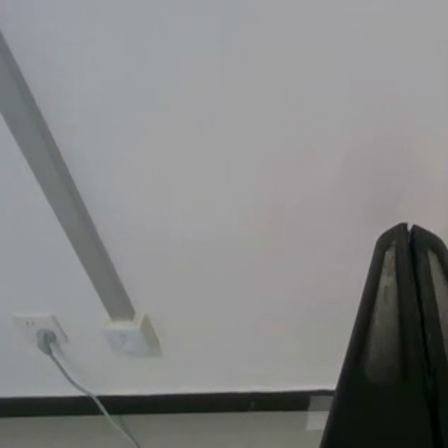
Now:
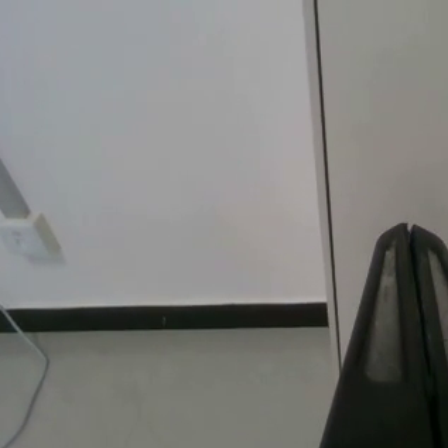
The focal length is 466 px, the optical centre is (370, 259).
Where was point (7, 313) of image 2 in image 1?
[97, 398]
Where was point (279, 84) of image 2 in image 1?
[415, 205]
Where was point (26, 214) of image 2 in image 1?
[131, 315]
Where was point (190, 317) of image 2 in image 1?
[281, 401]
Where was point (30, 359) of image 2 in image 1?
[121, 446]
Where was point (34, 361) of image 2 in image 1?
out of view
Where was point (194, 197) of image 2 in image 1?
[306, 301]
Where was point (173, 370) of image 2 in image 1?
out of view
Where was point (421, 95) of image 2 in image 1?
out of view
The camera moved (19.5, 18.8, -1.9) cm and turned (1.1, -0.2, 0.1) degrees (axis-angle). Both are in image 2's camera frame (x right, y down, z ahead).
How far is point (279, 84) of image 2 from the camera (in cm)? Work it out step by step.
Match in image 1: (415, 205)
Lens distortion: small
Corrected for the turn = (415, 205) rotated by (-1.1, 0.2, -0.1) degrees = (416, 214)
Parallax in x = 416 - 279 = 137 px
Pixels from centre = 416 - 370 = 46 px
Depth = (focal length * move right - pixels from centre * move ahead) / parallax = (466 * 19.5 - 46 * (-1.9)) / 137 = (9087 - (-87.4)) / 137 = 9174.4 / 137 = 67.0 cm
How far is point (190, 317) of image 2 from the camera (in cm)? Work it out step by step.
Match in image 1: (281, 401)
Lens distortion: small
Corrected for the turn = (281, 401) rotated by (-1.1, 0.2, -0.1) degrees = (282, 411)
Parallax in y = 411 - 317 = 94 px
Pixels from centre = 411 - 259 = 152 px
Depth = (focal length * move down - pixels from centre * move ahead) / parallax = (466 * 18.8 - 152 * (-1.9)) / 94 = (8760.8 - (-288.8)) / 94 = 9049.6 / 94 = 96.3 cm
